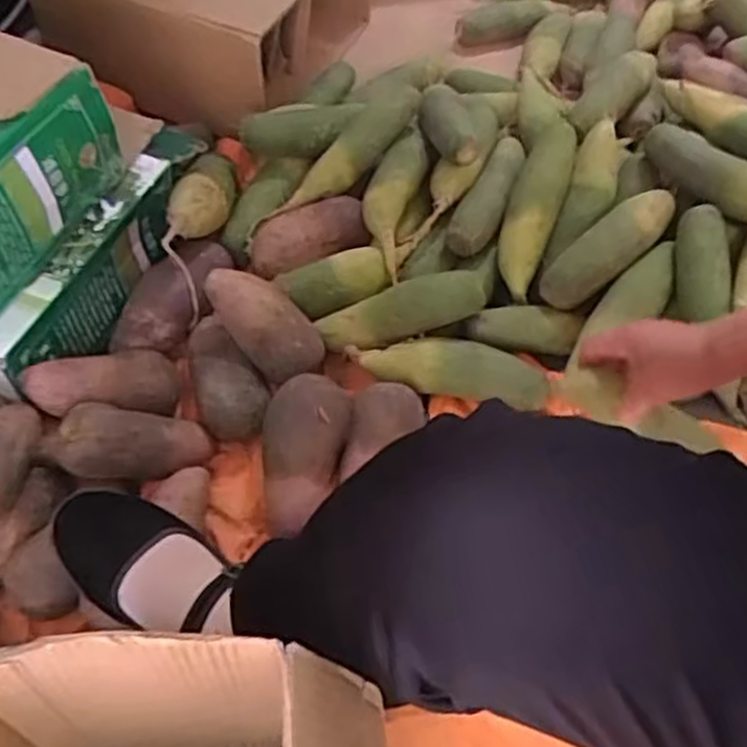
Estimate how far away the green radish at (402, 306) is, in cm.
81.8
